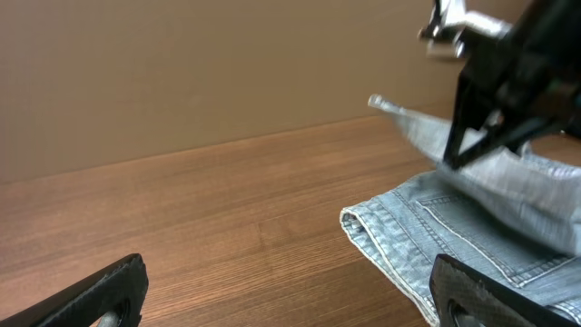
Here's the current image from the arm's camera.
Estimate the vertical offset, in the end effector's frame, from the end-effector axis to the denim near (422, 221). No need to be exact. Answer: It's 6 inches down in the gripper's frame.
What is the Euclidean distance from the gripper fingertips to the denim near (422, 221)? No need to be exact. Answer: That's about 13 inches.
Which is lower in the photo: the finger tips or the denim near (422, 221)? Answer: In the photo, the finger tips appear lower than the denim near (422, 221).
